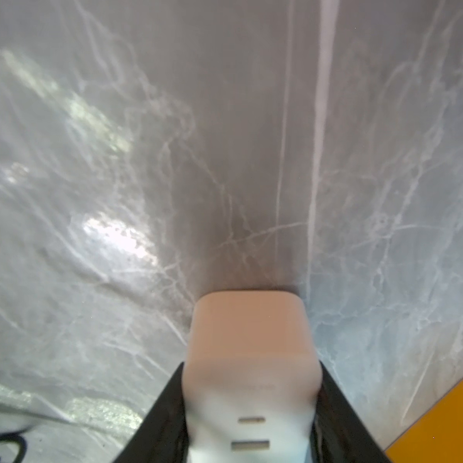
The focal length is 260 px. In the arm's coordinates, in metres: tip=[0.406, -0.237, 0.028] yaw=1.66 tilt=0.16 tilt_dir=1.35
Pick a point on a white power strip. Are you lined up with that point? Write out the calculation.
White power strip: pixel (251, 340)
Going straight down, the gripper lands at: (252, 374)
Gap right in the picture ~ -0.001 m
Gap up in the picture ~ 0.029 m
Picture right, in the arm's axes = (cos(yaw), sin(yaw)) = (cos(1.66), sin(1.66)) = (-0.089, 0.996)
Picture up, in the arm's axes = (-sin(yaw), cos(yaw)) = (-0.996, -0.089)
Move = gap right * picture right + gap up * picture up = -0.001 * (-0.089, 0.996) + 0.029 * (-0.996, -0.089) = (-0.029, -0.004) m
Target = tip + move = (0.406, -0.237) + (-0.029, -0.004) = (0.377, -0.241) m
Length of the move = sqrt((-0.029)**2 + (-0.004)**2) = 0.029 m
Lined up (within 0.02 m)? 0.029 >= 0.02, so no
